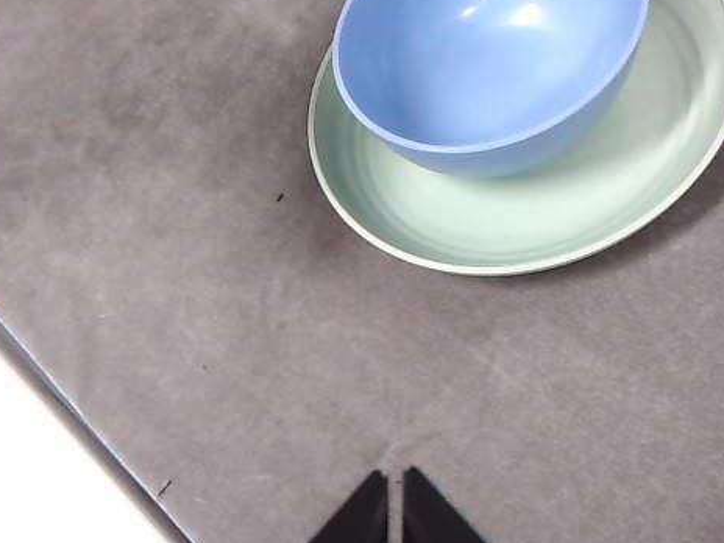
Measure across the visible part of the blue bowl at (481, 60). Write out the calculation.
Physical size ≈ 12.7 cm
Edge pixels: (334, 63), (628, 63)
Apparent size = 628 − 334 = 294 px
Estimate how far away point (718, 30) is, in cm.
30.9
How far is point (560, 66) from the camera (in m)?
0.339
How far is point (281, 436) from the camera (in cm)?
32.5
